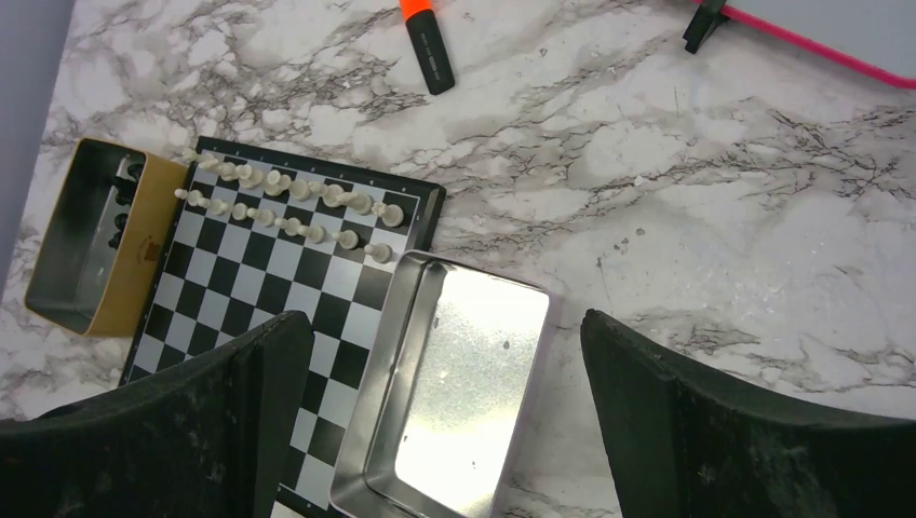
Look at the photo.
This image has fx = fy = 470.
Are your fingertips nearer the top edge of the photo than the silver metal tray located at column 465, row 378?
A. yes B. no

A

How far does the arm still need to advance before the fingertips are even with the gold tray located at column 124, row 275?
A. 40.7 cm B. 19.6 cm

B

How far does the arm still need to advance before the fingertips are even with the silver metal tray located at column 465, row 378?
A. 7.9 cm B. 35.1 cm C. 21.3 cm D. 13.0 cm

A

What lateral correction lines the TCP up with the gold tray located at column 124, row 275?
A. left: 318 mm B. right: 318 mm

A

